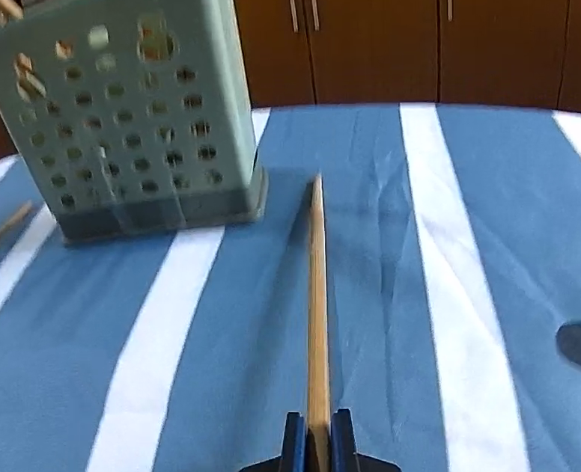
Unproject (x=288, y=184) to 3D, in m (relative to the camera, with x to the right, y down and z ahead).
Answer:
(-0.001, -0.032, 0.281)

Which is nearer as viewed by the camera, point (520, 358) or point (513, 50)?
point (520, 358)

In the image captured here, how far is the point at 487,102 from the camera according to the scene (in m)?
1.34

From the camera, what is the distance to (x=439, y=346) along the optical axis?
0.561ft

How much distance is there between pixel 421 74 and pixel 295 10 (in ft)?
1.38

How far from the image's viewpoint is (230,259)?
0.23 meters

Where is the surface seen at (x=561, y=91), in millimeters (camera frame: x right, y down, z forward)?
(862, -508, 1276)

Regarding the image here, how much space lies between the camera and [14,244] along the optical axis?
0.935ft

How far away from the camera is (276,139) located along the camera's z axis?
0.33 metres

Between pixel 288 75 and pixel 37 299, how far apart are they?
1.23 m

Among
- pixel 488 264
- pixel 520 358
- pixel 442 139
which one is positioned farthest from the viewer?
pixel 442 139

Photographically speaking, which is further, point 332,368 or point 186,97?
point 186,97

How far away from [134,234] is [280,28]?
1162 millimetres

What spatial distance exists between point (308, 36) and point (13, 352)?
1257 millimetres

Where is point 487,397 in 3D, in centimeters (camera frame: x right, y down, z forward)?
(7.2, 5.7, 14.9)

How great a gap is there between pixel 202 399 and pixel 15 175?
0.34 metres

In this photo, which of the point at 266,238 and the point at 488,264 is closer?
the point at 488,264

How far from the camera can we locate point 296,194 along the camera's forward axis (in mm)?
270

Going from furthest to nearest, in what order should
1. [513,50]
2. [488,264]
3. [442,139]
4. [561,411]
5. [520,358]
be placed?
[513,50] → [442,139] → [488,264] → [520,358] → [561,411]

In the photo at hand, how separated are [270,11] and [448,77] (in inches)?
22.10

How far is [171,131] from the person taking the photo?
222mm

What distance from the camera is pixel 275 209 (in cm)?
26.2

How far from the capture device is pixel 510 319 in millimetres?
177
